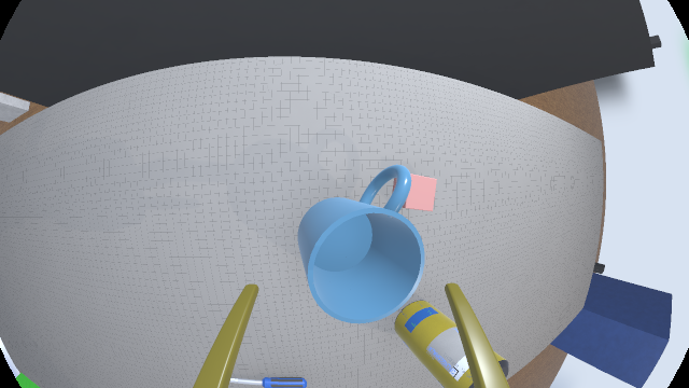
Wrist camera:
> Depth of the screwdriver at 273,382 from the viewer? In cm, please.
Roughly 19.4 centimeters
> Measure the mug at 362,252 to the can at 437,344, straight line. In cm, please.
Roughly 11.3 centimeters
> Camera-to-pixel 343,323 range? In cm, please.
Roughly 22.3 centimeters
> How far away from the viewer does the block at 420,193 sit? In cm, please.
Roughly 20.2 centimeters
